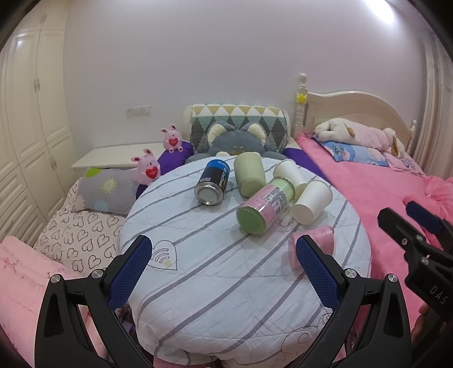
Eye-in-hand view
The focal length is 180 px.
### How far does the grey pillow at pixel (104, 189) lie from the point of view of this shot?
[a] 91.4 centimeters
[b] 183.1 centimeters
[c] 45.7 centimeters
a

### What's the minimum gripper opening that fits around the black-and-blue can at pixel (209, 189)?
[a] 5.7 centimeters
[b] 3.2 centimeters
a

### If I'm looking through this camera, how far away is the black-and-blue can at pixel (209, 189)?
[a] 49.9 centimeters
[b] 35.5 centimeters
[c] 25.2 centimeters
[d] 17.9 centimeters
b

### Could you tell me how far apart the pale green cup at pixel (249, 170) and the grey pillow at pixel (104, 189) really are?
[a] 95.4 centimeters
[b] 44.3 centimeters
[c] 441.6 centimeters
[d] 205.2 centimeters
a

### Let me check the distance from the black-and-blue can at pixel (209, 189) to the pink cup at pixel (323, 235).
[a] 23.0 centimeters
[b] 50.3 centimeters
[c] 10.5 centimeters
a

